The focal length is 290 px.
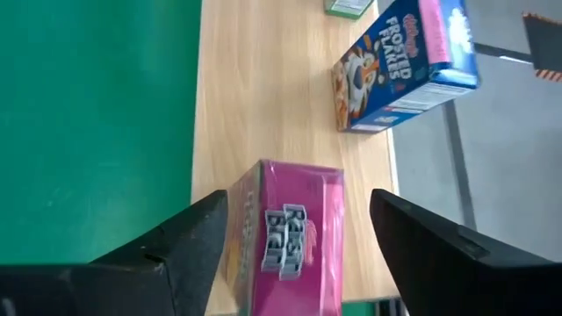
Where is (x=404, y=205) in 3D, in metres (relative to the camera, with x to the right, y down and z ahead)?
(0.039, 0.015, 0.089)

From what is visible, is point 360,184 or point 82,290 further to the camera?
point 360,184

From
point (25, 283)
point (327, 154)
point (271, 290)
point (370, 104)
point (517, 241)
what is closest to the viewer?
point (25, 283)

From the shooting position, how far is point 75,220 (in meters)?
0.24

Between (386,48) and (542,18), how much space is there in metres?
2.60

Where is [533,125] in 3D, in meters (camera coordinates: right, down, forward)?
(1.516, -0.191, 1.694)

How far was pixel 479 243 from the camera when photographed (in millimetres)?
65

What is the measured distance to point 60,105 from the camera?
25.7 centimetres

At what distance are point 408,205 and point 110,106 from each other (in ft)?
0.91

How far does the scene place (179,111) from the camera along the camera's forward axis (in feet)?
0.94

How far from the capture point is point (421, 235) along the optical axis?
0.08m

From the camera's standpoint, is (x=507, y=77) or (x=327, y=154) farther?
(x=507, y=77)

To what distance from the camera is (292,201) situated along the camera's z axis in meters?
0.12

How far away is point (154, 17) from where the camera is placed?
0.986ft

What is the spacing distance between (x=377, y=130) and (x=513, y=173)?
1752 millimetres

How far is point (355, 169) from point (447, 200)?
135.1 cm

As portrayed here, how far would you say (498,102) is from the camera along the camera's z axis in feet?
5.42

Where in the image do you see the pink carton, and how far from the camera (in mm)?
(290,237), 113 mm
